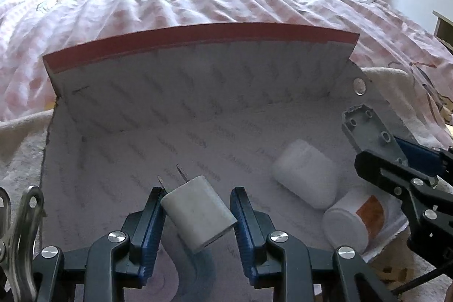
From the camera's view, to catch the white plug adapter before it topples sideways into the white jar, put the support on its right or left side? Right
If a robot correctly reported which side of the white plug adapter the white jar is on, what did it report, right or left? Right
